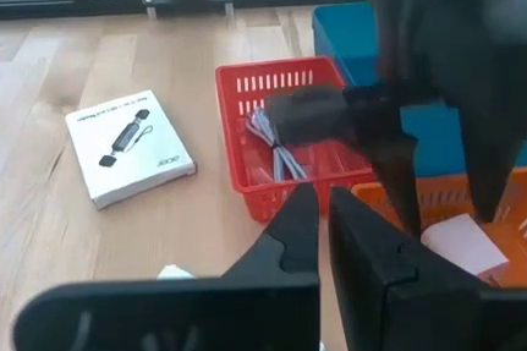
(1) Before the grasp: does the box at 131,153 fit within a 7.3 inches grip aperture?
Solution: Yes
